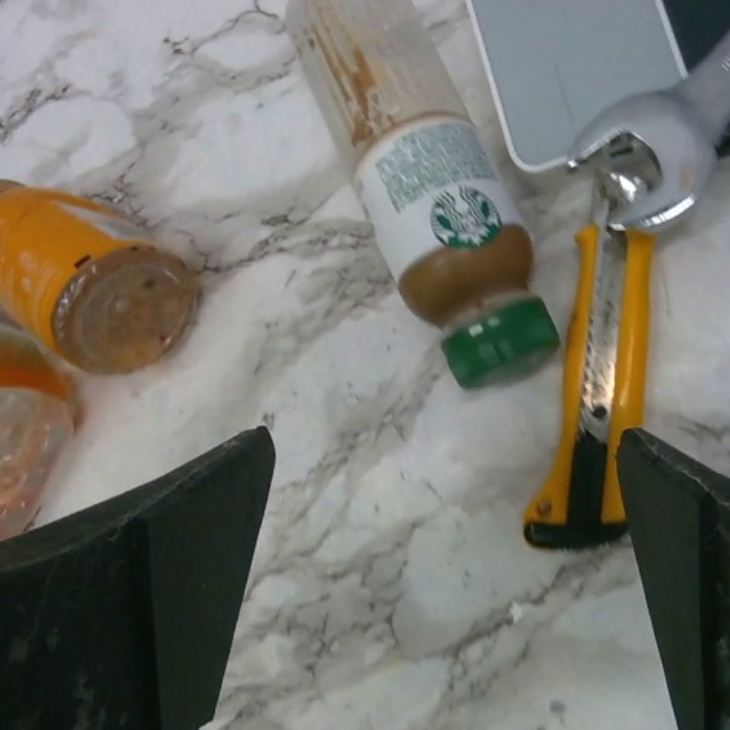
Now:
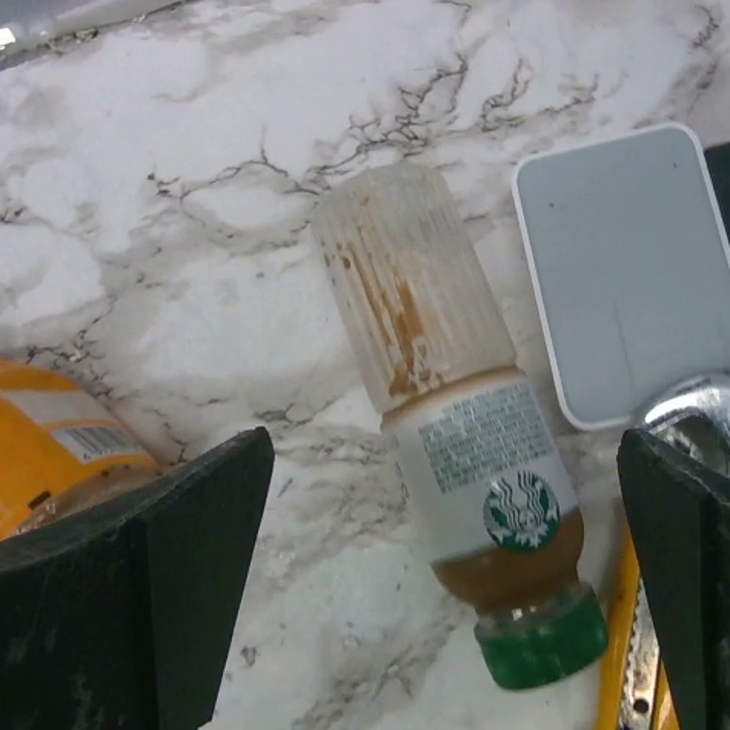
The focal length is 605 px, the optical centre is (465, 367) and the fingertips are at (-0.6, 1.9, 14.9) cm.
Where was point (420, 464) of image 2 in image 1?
[379, 193]
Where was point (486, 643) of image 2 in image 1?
[447, 347]
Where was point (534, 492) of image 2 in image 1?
[475, 202]
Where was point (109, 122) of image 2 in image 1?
[129, 1]
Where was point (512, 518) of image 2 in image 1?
[455, 222]
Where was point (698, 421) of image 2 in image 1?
[628, 140]
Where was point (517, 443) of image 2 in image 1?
[459, 165]
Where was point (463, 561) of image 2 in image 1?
[417, 268]
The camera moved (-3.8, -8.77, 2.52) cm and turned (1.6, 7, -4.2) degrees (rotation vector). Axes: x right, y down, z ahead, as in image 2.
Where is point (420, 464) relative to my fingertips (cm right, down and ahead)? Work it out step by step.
In image 1: (379, 193)
Lens distortion: small
Corrected for the turn = (379, 193) rotated by (-1.6, -7, 4.2) degrees = (316, 199)
Shift in y = 199 - 464 = -265 px
Pixels from centre = 199 - 367 = -168 px
Depth = (focal length × move down - pixels from centre × move ahead) / shift = (605 × (-8.77) - (-168) × 2.52) / (-265) = (-5305.85 - (-423.36)) / (-265) = -4882.49 / (-265) = 18.4 cm
Right of the camera = (x - centre x) × depth / focal length = (420 - 465) × 18.4 / 605 = -1.4 cm
Down from the camera = (y - centre y) × depth / focal length = (464 - 367) × 18.4 / 605 = 3.0 cm
Offset = (right, down, depth) - fingertips = (-1.4, 3.0, 18.4) - (-0.6, 1.9, 14.9) = (-0.8, 1.1, 3.5) cm
Would the fingertips close on that exact spot? no
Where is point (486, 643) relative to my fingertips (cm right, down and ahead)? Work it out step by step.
In image 1: (447, 347)
Lens distortion: small
Corrected for the turn = (447, 347) rotated by (-1.6, -7, 4.2) degrees = (373, 360)
Shift in y = 360 - 643 = -283 px
Pixels from centre = 360 - 367 = -7 px
Depth = (focal length × move down - pixels from centre × move ahead) / shift = (605 × (-8.77) - (-7) × 2.52) / (-283) = (-5305.85 - (-17.64)) / (-283) = -5288.21 / (-283) = 18.7 cm
Right of the camera = (x - centre x) × depth / focal length = (486 - 465) × 18.7 / 605 = 0.6 cm
Down from the camera = (y - centre y) × depth / focal length = (643 - 367) × 18.7 / 605 = 8.5 cm
Offset = (right, down, depth) - fingertips = (0.6, 8.5, 18.7) - (-0.6, 1.9, 14.9) = (1.2, 6.6, 3.8) cm
Would the fingertips close on that exact spot? no
